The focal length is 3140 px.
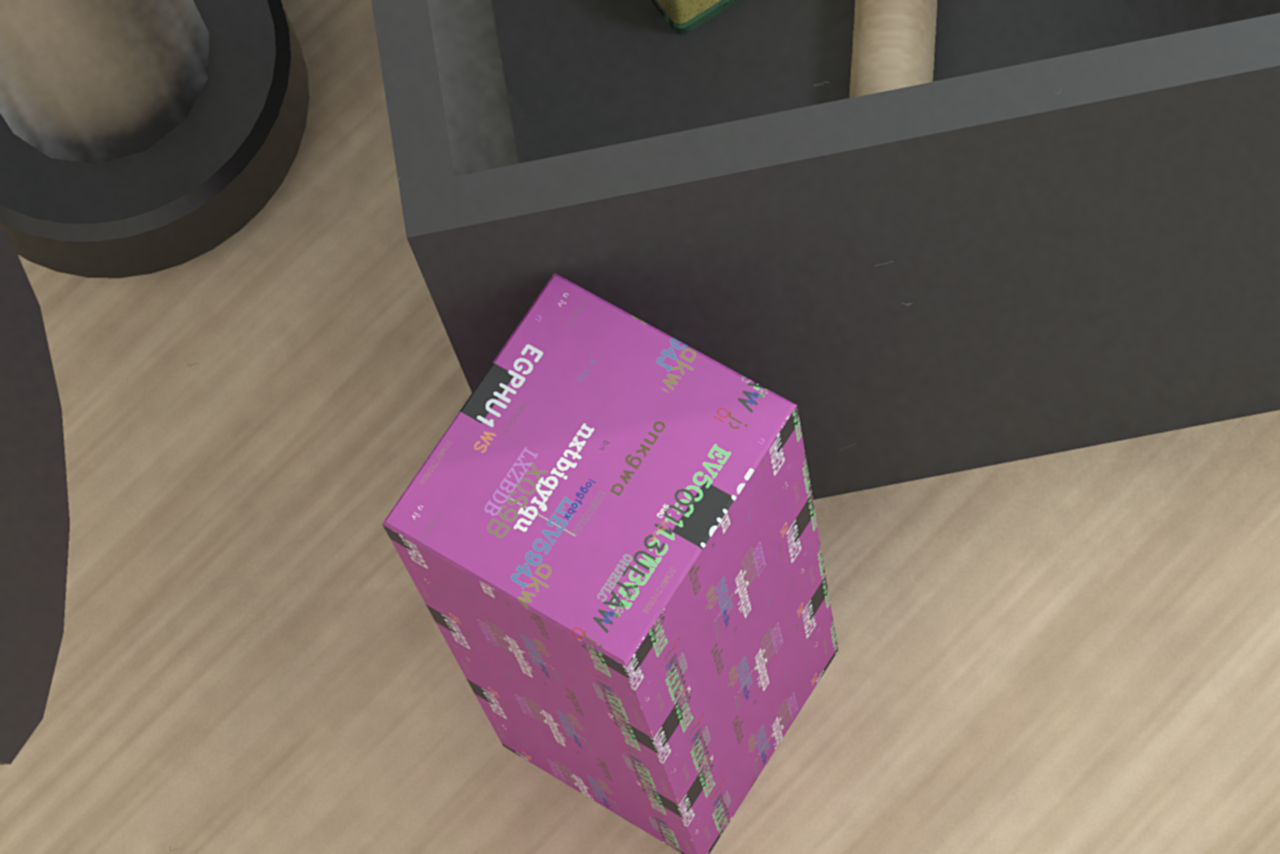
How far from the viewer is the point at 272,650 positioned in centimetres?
93.2

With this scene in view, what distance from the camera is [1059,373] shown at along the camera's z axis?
0.872 metres

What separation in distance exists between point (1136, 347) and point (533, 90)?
8.97 inches

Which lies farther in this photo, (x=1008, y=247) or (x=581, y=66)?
(x=581, y=66)

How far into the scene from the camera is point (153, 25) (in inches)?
36.17

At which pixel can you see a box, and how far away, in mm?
[625,564], 727 mm

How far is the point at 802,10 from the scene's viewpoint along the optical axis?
3.245 feet

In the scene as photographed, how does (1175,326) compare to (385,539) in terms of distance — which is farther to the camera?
(385,539)

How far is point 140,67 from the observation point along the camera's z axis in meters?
0.925

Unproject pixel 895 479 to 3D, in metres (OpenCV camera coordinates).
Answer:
(0.075, 0.016, 0.926)

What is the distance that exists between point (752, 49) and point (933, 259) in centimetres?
21.4

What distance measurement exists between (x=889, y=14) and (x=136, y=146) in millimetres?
233

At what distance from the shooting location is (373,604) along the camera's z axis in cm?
93.4

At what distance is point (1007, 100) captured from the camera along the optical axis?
727 millimetres

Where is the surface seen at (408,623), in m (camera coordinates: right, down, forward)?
(-0.069, 0.058, 0.930)

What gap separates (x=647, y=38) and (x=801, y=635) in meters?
0.227

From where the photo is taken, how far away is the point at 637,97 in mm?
984

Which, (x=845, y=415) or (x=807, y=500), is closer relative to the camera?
(x=807, y=500)
